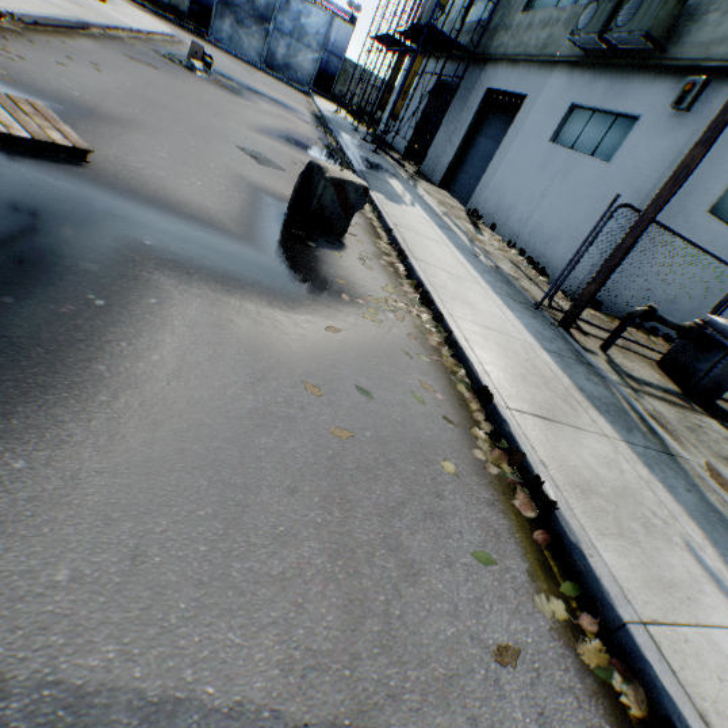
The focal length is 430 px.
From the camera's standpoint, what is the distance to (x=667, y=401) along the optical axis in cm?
671

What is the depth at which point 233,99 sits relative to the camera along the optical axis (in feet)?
45.8

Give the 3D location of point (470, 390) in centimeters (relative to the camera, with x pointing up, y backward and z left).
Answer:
(-27, -434, -108)

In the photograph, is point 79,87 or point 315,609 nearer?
point 315,609

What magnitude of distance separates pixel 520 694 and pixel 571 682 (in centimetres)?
38

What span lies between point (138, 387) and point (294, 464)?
1.02m

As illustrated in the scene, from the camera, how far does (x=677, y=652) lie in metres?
2.41

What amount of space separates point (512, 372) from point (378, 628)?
11.2 ft

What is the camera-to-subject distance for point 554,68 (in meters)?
12.9

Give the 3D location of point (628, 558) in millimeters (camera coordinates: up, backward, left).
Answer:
(-1351, -2943, -1845)

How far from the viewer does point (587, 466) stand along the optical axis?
3.78 metres

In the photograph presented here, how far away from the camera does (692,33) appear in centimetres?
851

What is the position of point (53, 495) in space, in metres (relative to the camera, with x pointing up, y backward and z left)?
(-0.57, -1.91, 1.33)

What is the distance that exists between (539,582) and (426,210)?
1061 cm

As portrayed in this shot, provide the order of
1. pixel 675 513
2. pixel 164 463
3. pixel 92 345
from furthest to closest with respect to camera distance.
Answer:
pixel 675 513
pixel 92 345
pixel 164 463

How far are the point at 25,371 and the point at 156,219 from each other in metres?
2.65

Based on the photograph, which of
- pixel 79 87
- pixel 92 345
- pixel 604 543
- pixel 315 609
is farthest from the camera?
pixel 79 87

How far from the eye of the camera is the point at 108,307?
3.08 metres

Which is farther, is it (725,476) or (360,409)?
(725,476)

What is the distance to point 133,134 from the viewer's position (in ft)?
21.3

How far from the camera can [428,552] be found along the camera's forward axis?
251 centimetres

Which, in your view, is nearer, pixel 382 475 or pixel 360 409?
pixel 382 475

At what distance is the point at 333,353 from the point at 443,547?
191 cm
